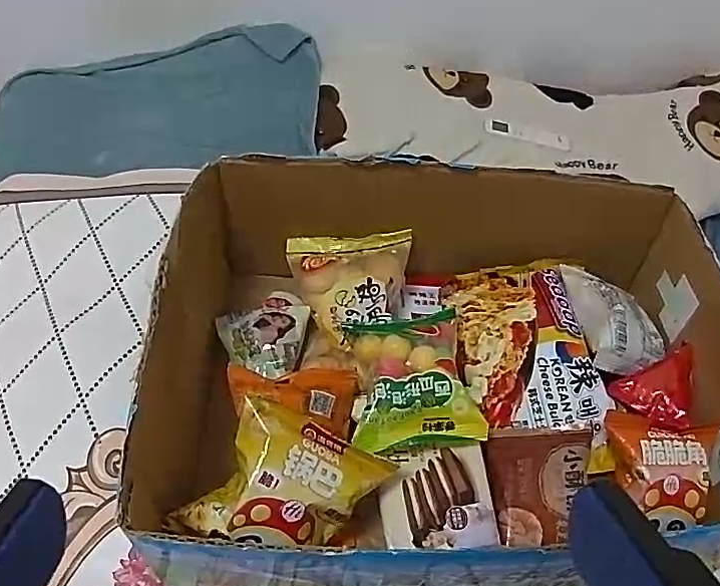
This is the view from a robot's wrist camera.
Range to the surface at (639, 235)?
It's about 17.0 inches away.
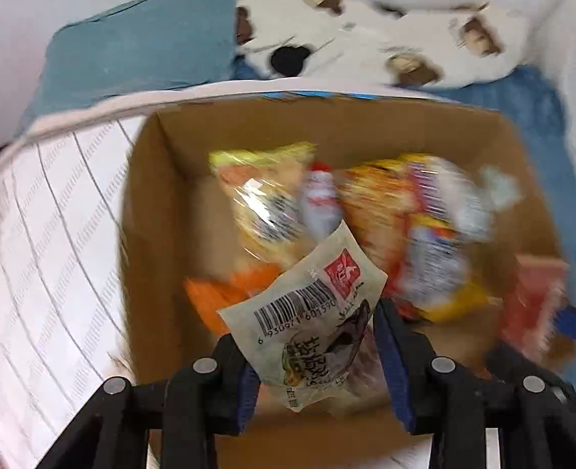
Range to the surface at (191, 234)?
It's about 10.7 inches away.
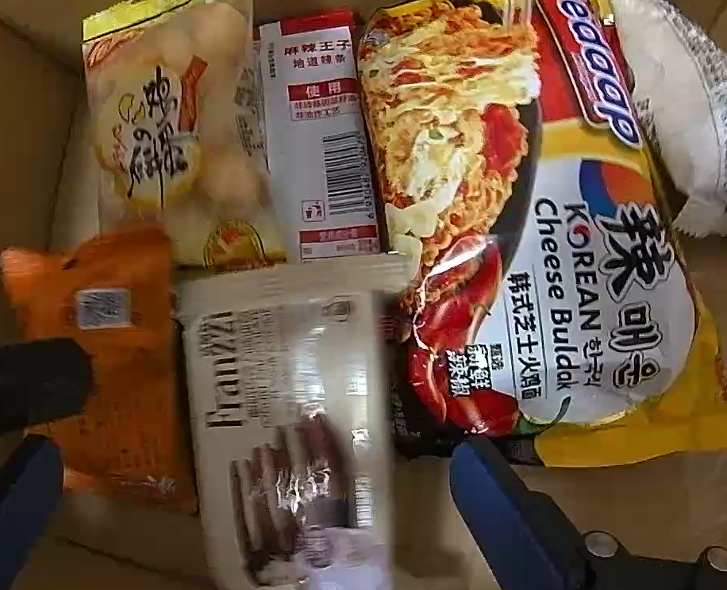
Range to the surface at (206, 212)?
It's about 6.1 inches away.
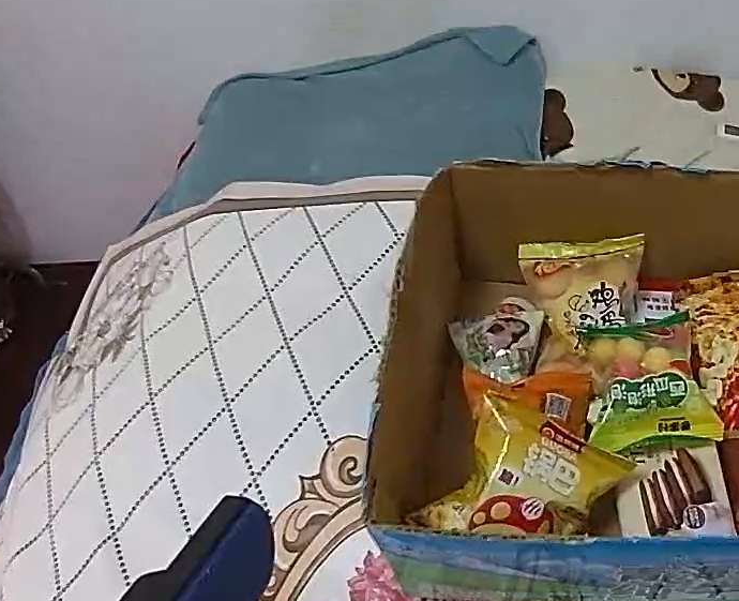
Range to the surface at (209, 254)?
It's about 22.7 inches away.
